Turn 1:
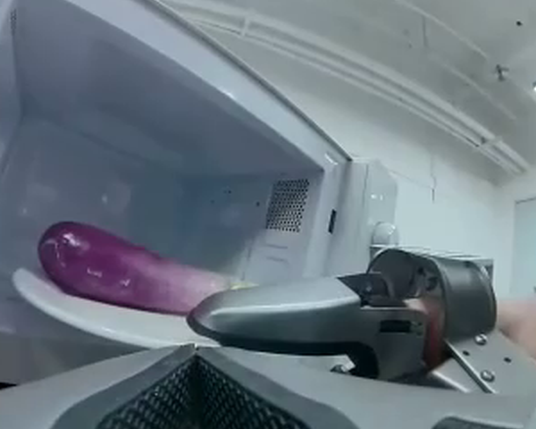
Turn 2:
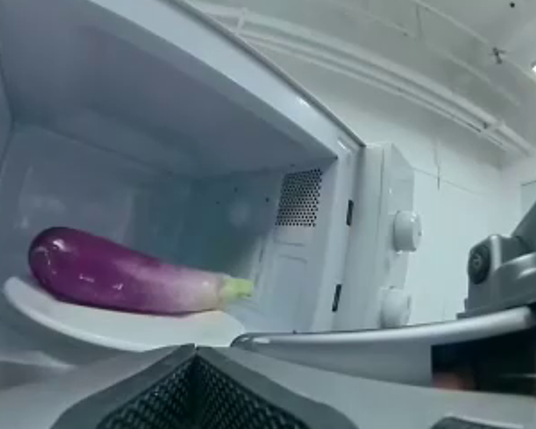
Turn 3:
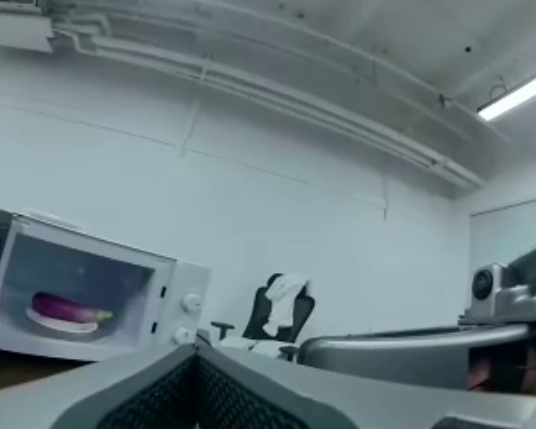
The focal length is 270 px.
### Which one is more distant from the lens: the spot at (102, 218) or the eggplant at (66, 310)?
The spot at (102, 218)

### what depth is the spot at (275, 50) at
Approximately 2.62 m

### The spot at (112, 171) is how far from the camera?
Approximately 2.27 m

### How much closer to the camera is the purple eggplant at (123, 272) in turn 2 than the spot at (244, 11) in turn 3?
1.71 m

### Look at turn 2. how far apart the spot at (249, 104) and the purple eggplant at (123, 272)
Approximately 0.14 m

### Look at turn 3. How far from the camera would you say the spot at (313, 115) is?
Approximately 2.65 m

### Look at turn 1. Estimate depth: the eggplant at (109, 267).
Approximately 0.14 m

